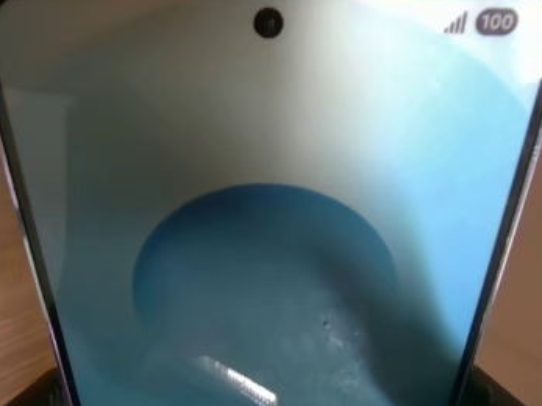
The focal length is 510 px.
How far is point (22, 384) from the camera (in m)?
0.302
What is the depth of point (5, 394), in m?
0.291
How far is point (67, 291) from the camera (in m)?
0.084
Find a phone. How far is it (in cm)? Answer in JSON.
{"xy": [269, 125], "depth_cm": 7.1}
